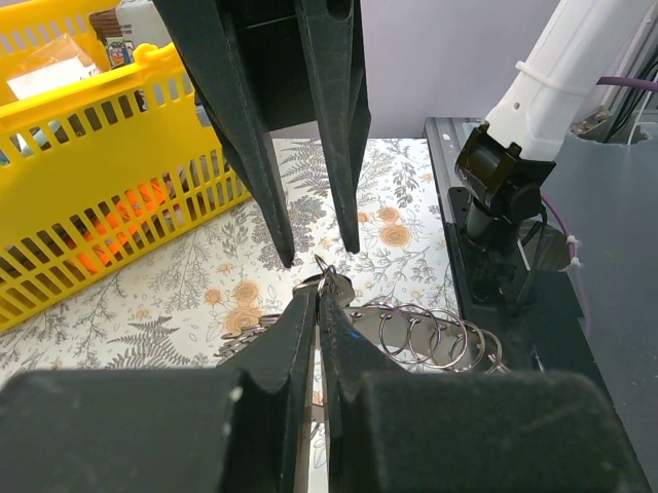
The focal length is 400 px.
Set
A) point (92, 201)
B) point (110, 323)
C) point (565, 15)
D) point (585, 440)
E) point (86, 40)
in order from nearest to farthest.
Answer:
point (585, 440), point (565, 15), point (92, 201), point (110, 323), point (86, 40)

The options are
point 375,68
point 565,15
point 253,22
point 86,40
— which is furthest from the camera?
point 375,68

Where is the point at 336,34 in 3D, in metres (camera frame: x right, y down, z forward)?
(0.005, -0.069, 0.129)

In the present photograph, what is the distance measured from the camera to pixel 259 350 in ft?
0.289

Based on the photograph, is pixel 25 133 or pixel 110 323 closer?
pixel 25 133

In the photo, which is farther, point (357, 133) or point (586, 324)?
point (586, 324)

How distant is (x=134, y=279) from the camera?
495 millimetres

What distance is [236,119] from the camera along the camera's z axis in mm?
134

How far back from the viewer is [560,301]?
1.454 ft

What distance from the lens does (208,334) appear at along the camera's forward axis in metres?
0.437

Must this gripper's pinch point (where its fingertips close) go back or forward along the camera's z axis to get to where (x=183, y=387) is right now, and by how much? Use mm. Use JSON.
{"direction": "back", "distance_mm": 117}

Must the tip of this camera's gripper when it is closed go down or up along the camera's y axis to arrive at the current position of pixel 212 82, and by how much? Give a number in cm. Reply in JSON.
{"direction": "up", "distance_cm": 7.3}

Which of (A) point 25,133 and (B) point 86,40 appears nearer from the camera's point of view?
(A) point 25,133

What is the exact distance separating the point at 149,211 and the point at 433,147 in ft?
1.453

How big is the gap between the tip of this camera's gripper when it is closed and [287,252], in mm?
22

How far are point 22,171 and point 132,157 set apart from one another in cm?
9.7

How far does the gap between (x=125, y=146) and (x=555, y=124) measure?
414 mm

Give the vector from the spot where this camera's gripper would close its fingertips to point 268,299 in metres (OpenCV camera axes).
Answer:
(-0.059, 0.039, 0.316)

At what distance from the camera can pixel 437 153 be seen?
0.644 meters

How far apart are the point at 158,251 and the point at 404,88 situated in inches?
18.36

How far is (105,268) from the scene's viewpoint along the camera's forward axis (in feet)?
1.580

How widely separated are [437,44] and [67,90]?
1.700 feet

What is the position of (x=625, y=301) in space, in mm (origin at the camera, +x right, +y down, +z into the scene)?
(338, 57, 442)

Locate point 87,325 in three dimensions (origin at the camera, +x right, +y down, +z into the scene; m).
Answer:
(-0.264, 0.085, 0.452)

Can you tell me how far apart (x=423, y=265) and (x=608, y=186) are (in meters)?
0.320

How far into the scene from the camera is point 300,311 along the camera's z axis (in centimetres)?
11.6

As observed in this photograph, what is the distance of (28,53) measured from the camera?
534 millimetres
